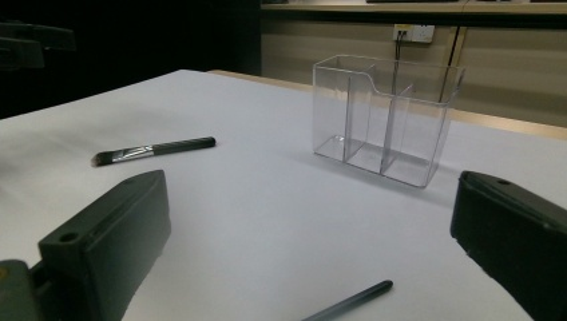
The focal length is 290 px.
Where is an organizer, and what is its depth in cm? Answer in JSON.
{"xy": [383, 99], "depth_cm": 25.5}
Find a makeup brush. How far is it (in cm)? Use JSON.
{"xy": [107, 157], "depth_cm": 33.2}
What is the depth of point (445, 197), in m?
0.260
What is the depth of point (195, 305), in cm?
18.2
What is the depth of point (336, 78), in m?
0.275
